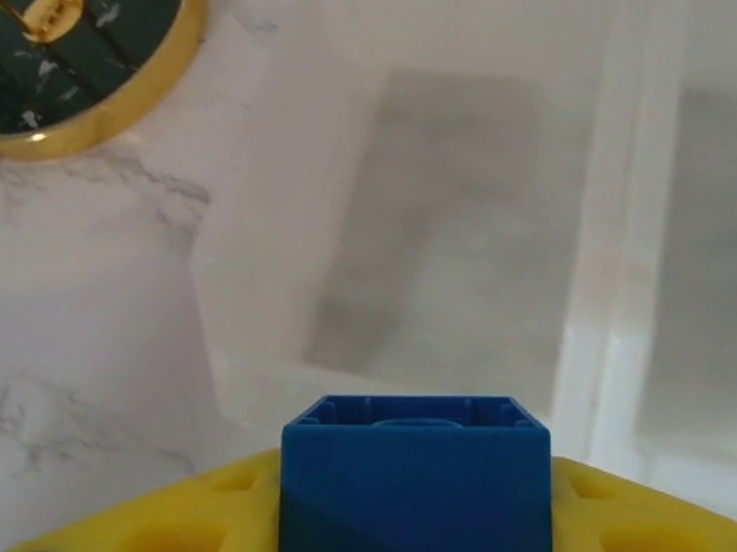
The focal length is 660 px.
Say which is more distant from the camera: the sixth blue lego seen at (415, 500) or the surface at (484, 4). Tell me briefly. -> Farther: the surface at (484, 4)
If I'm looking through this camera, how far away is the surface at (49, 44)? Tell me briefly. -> The camera is 34.0 cm from the surface at (49, 44).
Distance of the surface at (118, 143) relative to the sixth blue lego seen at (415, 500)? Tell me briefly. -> Straight line: 30.2 cm.
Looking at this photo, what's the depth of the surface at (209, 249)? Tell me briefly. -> I'd estimate 20.5 cm.
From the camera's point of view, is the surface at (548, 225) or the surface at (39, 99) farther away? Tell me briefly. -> The farther one is the surface at (39, 99).
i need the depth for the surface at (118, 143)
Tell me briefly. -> It's 33.1 cm away.
